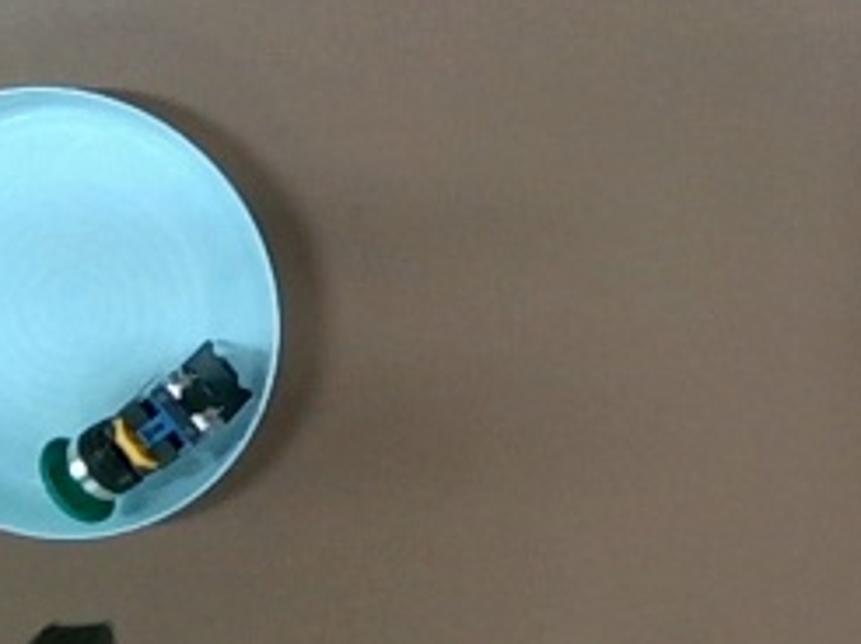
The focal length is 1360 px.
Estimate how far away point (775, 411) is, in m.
0.55
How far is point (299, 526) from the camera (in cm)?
56.3
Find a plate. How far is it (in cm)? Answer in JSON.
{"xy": [8, 264], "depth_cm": 55.6}
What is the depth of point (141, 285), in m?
0.55
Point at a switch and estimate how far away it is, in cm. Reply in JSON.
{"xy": [159, 432], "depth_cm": 52.2}
